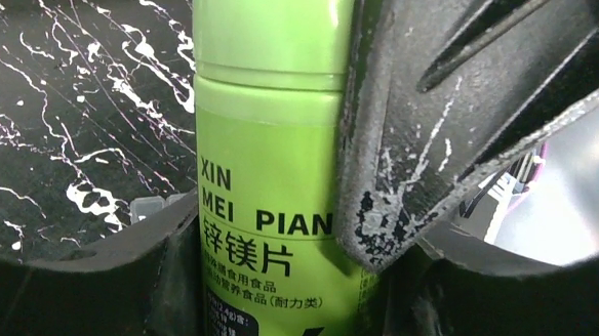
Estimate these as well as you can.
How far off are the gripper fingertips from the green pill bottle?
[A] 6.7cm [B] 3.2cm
A
